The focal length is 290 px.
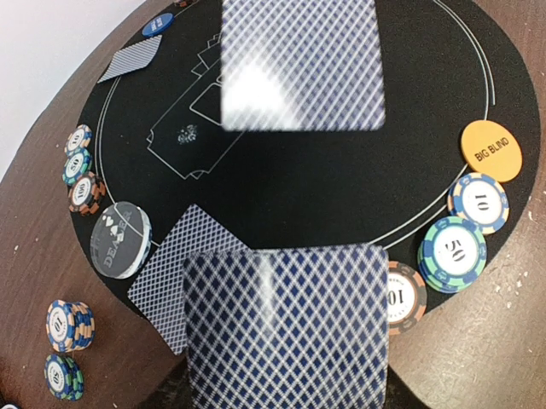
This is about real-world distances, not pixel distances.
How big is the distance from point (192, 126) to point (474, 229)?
218 mm

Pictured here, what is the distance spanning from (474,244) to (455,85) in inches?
5.08

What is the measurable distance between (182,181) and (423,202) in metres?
0.168

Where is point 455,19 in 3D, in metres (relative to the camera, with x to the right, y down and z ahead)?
(0.175, -0.195, 0.206)

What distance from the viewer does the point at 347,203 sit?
172 mm

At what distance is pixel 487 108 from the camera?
16.9cm

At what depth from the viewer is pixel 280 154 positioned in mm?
194

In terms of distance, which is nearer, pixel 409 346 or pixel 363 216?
pixel 409 346

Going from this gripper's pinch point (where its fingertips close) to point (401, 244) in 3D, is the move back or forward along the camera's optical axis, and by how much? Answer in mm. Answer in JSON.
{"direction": "forward", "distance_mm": 63}

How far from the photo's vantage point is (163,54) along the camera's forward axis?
10.90 inches

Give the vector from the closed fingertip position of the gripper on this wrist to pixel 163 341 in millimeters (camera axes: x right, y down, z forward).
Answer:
(-81, 35, 78)

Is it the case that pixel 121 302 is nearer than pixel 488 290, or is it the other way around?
pixel 488 290

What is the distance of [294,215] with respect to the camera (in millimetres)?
178

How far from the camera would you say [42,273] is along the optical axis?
22.0 cm

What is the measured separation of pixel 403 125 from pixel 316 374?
17.2cm

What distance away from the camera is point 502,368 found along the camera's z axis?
0.118 m

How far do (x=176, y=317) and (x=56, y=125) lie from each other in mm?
330

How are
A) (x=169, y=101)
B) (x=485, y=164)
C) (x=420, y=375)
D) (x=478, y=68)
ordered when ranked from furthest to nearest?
(x=169, y=101) > (x=478, y=68) > (x=485, y=164) > (x=420, y=375)

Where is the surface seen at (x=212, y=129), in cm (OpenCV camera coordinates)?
(-5.4, -6.6, 21.6)

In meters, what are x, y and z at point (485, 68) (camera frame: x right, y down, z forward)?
(0.176, -0.123, 0.181)

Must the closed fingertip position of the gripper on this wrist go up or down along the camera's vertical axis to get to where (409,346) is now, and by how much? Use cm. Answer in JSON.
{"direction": "down", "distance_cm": 2.2}

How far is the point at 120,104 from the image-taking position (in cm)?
26.4

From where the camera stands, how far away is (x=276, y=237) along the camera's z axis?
0.575 ft

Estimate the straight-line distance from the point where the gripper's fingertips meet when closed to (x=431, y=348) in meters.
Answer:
0.097

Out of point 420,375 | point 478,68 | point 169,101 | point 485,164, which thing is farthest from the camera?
point 169,101

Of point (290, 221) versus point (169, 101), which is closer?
point (290, 221)

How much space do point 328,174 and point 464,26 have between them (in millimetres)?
219
